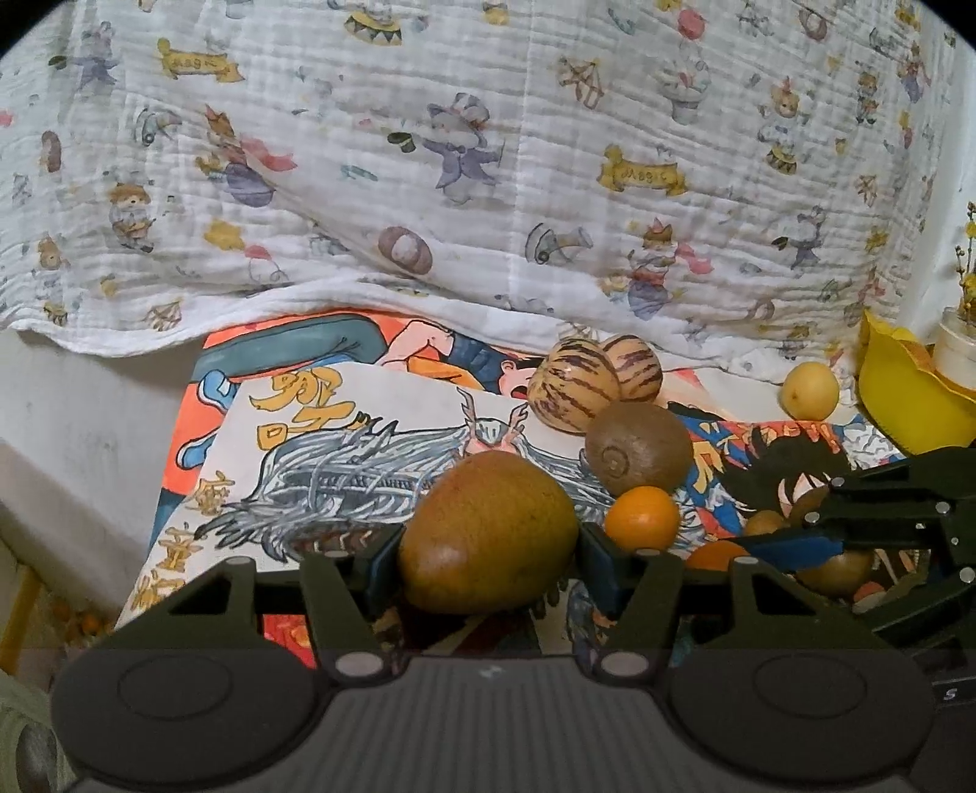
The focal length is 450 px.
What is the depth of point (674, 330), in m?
0.35
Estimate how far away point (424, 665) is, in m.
0.06
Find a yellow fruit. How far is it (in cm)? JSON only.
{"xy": [811, 389], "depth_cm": 31.9}
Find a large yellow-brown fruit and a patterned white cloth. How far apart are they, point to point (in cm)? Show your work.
Large yellow-brown fruit: pixel (493, 532), depth ≈ 12.8 cm
Patterned white cloth: pixel (713, 180), depth ≈ 27.0 cm
Offset in the image plane ≈ 26.7 cm
Depth offset = 27.0 − 12.8 = 14.2 cm
Straight-line distance = √(offset in the image plane² + depth offset²) = √(26.7² + 14.2²) = 30.2 cm
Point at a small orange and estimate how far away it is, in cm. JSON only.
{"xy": [645, 516], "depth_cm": 18.1}
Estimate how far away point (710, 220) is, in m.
0.29
